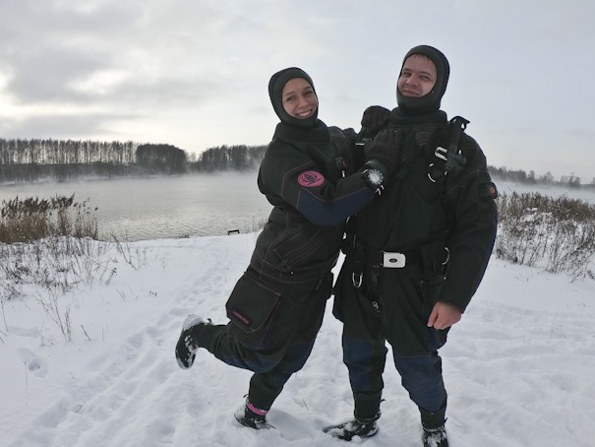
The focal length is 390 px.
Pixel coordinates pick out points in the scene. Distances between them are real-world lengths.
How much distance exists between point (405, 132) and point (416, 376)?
1.35 m

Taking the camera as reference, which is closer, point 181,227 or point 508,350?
point 508,350

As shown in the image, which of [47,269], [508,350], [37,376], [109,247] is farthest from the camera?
[109,247]

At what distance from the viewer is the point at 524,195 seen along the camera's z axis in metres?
15.6

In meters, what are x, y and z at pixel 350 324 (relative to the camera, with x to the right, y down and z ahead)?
(0.32, 0.62, 2.42)

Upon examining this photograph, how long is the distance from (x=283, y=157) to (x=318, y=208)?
0.37m

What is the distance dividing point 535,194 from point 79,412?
58.1 ft

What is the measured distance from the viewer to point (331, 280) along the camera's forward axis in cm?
253

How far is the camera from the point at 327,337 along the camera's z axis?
4.14 metres

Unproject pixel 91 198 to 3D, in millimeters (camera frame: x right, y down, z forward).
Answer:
(-17153, -2099, 31443)

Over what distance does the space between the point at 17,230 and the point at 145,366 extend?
27.8ft

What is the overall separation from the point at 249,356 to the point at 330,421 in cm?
85

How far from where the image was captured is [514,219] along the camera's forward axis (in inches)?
482

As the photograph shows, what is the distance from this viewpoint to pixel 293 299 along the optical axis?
2.30 metres

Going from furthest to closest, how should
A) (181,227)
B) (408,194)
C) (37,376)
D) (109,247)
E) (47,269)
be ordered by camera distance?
(181,227) → (109,247) → (47,269) → (37,376) → (408,194)

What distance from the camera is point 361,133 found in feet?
8.34

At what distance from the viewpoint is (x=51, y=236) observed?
918 centimetres

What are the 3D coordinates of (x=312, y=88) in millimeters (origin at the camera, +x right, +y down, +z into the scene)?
(80, -784, 2332)

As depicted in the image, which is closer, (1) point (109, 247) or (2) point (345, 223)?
(2) point (345, 223)

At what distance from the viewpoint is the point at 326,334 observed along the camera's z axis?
4.23 m

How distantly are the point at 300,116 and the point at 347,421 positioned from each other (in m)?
2.00

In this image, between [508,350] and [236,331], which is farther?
[508,350]

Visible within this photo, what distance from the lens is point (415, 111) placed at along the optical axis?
2.21m
